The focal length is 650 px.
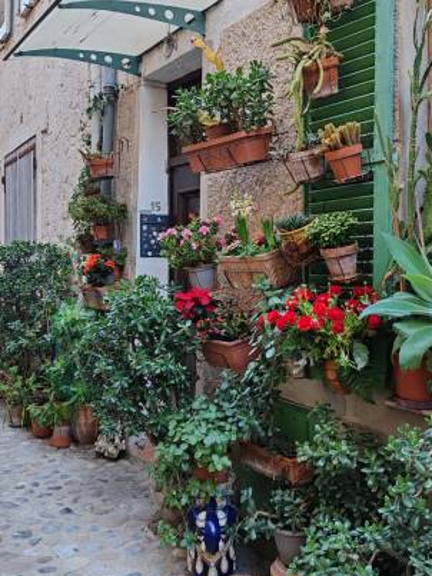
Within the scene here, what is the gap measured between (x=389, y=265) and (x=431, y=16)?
2.97 ft

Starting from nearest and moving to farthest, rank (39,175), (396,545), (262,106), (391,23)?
(396,545) → (391,23) → (262,106) → (39,175)

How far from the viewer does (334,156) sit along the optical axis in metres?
2.48

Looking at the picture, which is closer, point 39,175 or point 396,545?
point 396,545

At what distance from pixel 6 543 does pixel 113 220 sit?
2482 millimetres

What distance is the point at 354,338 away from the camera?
2384 millimetres

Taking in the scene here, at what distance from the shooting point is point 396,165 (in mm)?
2435

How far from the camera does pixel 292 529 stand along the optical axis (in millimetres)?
2593

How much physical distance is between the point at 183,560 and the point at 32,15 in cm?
629

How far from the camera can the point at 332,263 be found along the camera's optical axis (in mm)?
2489

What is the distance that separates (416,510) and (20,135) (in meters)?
7.00

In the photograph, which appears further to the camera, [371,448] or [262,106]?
[262,106]

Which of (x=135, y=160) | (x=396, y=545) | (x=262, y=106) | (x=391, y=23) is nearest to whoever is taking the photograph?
(x=396, y=545)

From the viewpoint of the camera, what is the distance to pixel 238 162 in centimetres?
301

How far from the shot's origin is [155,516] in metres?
3.49

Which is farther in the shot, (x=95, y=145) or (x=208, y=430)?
(x=95, y=145)

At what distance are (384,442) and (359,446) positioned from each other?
0.38 ft

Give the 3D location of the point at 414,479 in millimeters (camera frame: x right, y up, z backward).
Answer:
(605, -583, -2012)

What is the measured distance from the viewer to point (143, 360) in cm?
299

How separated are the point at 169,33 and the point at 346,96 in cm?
191

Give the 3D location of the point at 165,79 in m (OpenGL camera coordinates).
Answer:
(-0.36, 1.48, -4.58)

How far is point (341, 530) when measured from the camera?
7.23 feet

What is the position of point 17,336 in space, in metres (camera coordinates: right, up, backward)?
(-1.56, -0.38, -5.26)
